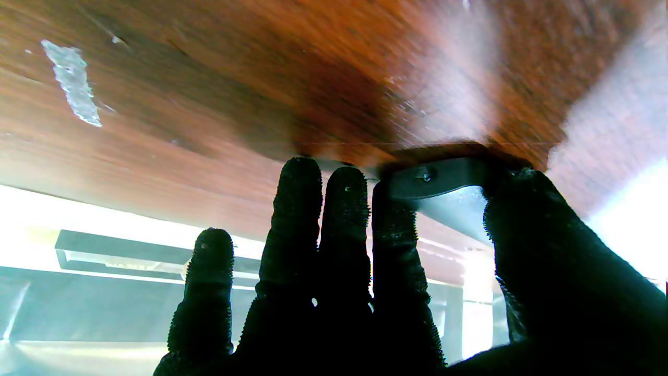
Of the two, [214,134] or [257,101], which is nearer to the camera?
[257,101]

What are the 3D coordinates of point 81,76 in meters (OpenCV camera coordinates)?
(-0.076, -0.034, 0.085)

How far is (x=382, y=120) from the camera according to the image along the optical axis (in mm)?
84

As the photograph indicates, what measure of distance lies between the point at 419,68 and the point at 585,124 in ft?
0.153

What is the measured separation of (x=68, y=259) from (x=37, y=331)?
87 millimetres

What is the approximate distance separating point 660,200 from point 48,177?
410 millimetres

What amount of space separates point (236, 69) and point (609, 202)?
0.486ft

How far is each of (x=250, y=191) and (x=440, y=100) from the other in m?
0.144

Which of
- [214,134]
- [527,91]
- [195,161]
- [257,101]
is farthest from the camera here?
[195,161]

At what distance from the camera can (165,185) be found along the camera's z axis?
208 mm

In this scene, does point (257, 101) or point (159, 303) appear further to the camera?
point (159, 303)

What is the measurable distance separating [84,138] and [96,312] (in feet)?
1.165

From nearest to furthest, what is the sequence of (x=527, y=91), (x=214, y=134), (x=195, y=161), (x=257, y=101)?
(x=527, y=91) < (x=257, y=101) < (x=214, y=134) < (x=195, y=161)

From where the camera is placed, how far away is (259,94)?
0.081 metres

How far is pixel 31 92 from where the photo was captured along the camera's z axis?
10.0 cm

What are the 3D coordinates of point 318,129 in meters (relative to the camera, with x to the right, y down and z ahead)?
(-0.004, -0.020, 0.095)

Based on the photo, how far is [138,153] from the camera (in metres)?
0.149

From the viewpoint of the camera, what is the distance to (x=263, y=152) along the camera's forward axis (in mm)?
121

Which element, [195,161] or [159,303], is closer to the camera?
[195,161]

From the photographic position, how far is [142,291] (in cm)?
40.7

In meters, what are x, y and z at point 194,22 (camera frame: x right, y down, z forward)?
(-0.028, -0.035, 0.060)

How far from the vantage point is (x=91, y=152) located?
6.30 inches

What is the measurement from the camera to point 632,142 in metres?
0.074
